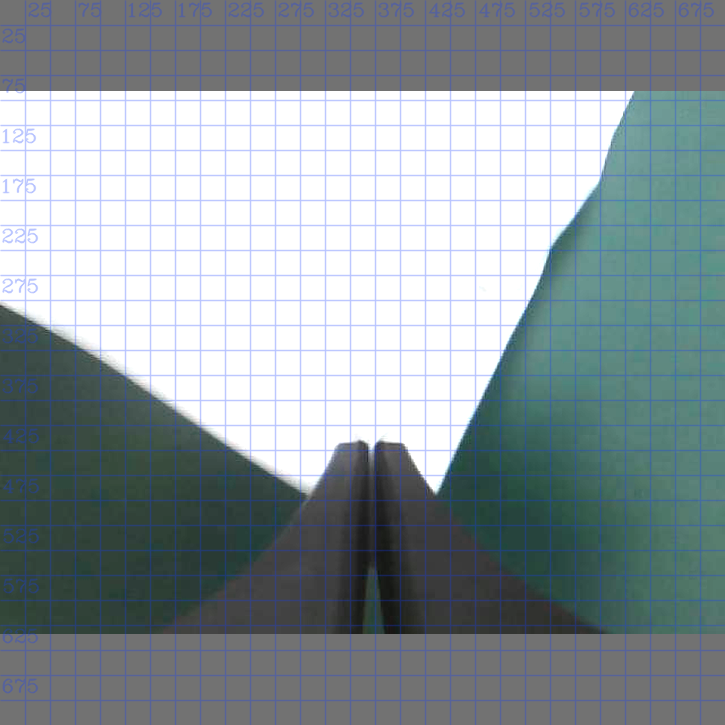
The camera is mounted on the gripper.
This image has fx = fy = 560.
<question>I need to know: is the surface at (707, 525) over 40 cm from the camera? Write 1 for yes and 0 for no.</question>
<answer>0</answer>
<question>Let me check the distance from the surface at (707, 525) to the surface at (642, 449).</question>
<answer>about 3 cm</answer>
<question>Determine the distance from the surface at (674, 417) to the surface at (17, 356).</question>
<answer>about 28 cm</answer>
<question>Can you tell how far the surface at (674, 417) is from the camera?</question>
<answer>about 20 cm</answer>
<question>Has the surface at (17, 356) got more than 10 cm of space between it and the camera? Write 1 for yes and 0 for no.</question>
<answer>1</answer>
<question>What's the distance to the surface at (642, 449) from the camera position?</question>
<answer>about 20 cm</answer>
